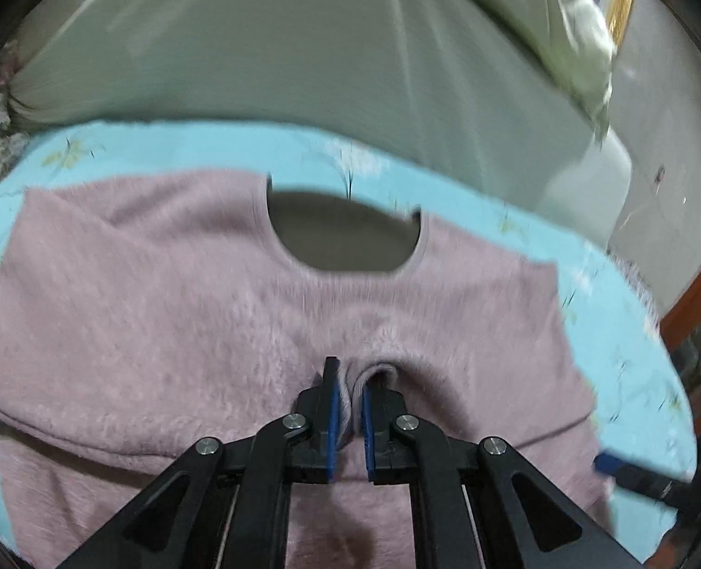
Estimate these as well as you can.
Query: Where along the depth axis is the fuzzy pink sweater located at (171,306), counting from the camera (inches)?
Result: 5.1
Query: From this vantage point, how far off is pixel (232,220) (inches)?
Result: 7.2
Query: Calculate the distance from the fuzzy pink sweater located at (171,306) to pixel (477,191). Answer in inches.
Result: 16.8
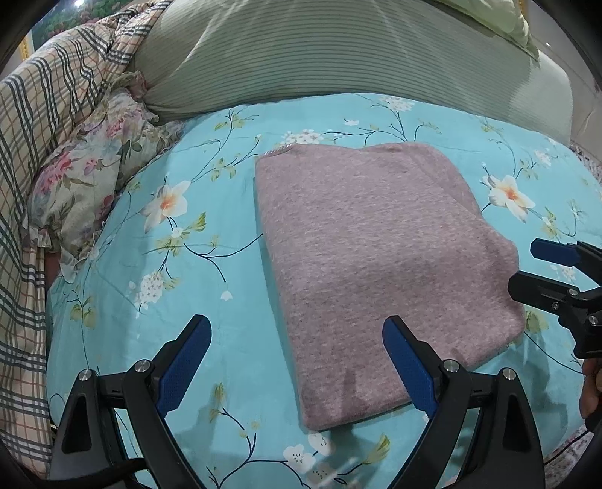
Query: Where along the depth axis is the turquoise floral bedsheet located at (157,286), counting from the camera (inches)?
Result: 9.7
Query: From this vantage point, how far off is the striped green pillow located at (319,56) (inches)?
Result: 13.7
Query: Calculate the distance from pixel (282,361) to the striped green pillow located at (319,56). Answer in inches.
Result: 20.7
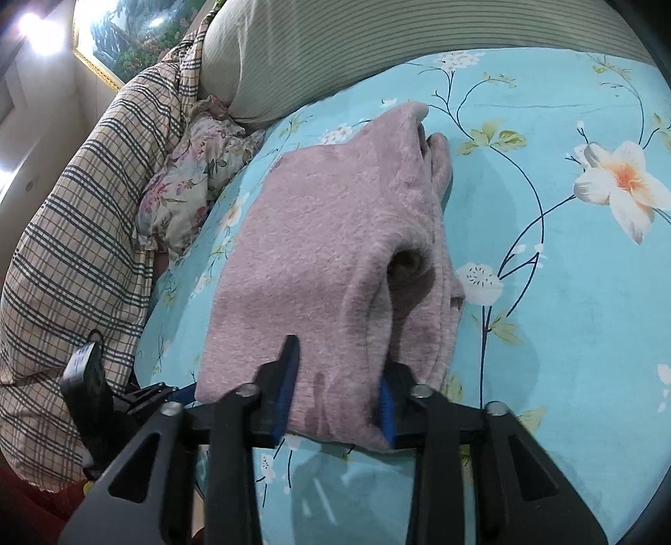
Query: Where along the depth axis is the blue flowered bed sheet located at (545,293), counting from the camera (inches)?
Result: 4.7
Query: From this vantage point, how far off is pixel (291,87) (inches)?
Result: 17.4
Query: Calculate the distance from pixel (312,232) to the blue flowered bed sheet located at (545,293). Answer in inches.
Result: 6.7
